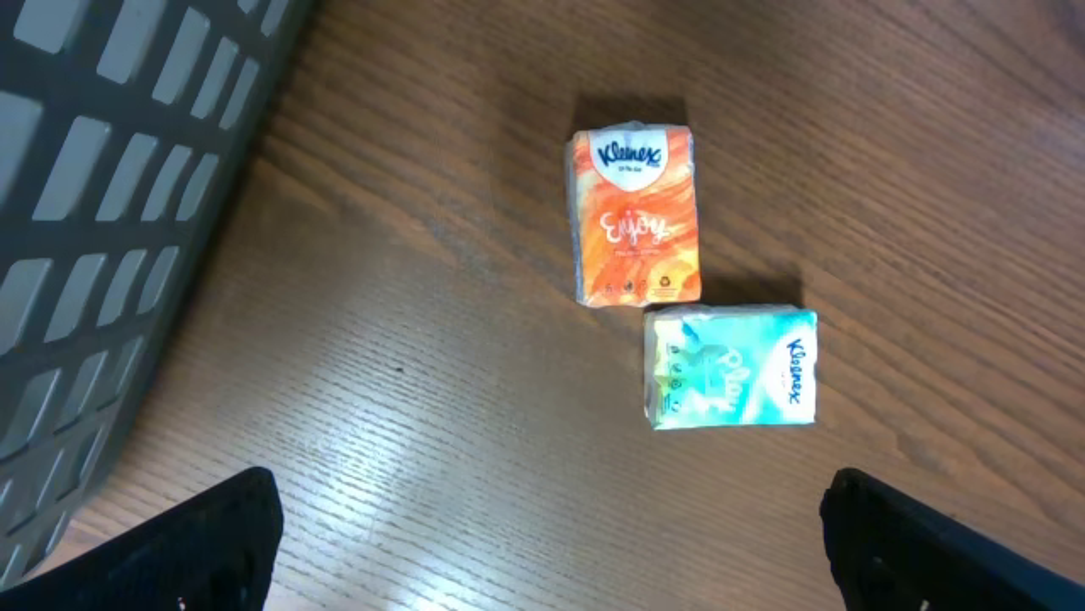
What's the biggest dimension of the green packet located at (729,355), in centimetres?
7.4 cm
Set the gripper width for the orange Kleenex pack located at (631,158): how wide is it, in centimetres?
5.4 cm
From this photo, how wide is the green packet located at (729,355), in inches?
2.0 in
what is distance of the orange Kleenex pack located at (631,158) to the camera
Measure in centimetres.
22.9 cm
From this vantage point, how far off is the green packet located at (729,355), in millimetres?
236 mm
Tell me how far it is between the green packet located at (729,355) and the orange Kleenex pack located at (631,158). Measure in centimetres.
9.3 cm
